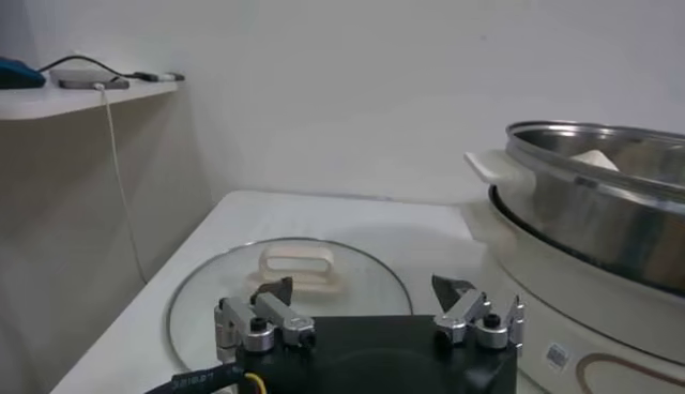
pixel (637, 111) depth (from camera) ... 65.5 centimeters
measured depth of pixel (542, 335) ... 31.2 centimeters
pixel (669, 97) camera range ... 64.3 centimeters
